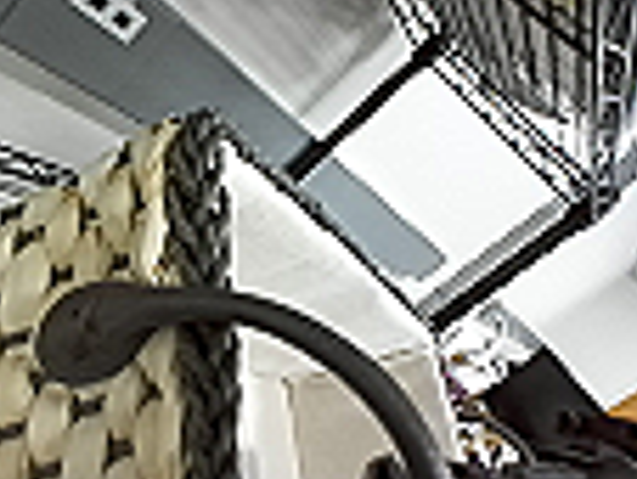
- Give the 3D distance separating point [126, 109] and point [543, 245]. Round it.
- 51 centimetres
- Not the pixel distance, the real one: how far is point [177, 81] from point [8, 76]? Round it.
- 17 centimetres
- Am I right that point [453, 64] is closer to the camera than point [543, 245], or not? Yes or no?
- no
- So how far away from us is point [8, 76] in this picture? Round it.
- 53 centimetres
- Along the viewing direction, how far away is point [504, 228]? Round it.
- 165 centimetres
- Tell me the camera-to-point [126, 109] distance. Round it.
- 59 centimetres
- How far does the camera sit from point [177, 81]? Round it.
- 59 centimetres
